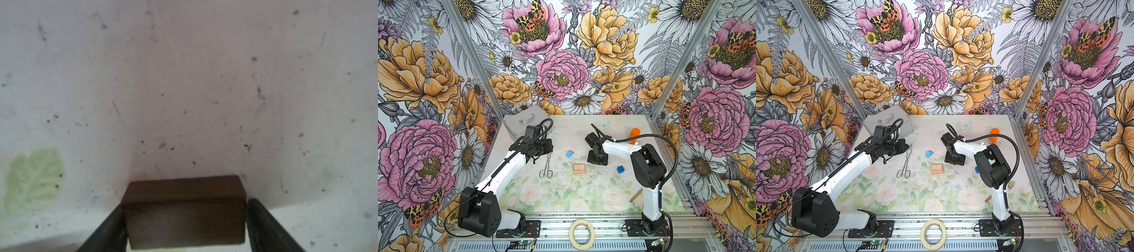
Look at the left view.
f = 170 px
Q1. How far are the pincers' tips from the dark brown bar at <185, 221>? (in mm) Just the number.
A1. 13

